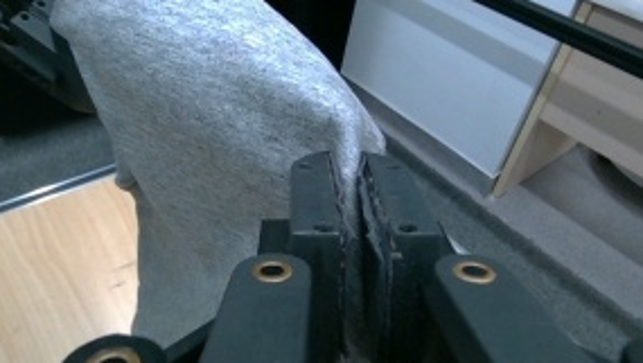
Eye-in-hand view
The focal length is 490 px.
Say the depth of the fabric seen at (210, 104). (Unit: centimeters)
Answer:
I'd estimate 11.3 cm.
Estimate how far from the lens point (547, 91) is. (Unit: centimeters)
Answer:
136.5 cm from the camera.
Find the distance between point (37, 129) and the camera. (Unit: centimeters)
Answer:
It's roughly 156.4 cm from the lens.
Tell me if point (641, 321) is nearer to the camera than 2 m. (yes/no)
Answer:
yes
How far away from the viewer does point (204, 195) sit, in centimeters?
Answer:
I'd say 13.2 cm.
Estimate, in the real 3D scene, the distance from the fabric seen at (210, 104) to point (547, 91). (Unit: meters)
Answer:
My estimate is 1.429 m.
